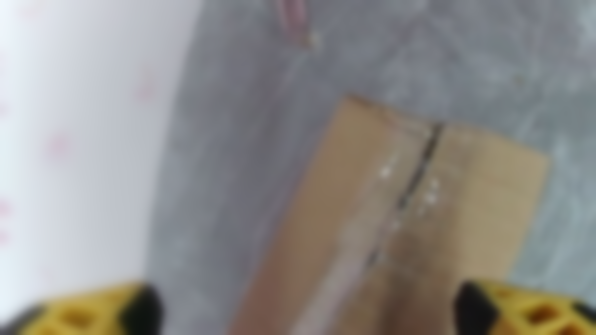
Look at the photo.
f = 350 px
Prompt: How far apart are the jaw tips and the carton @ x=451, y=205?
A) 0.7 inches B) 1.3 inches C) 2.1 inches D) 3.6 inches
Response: D

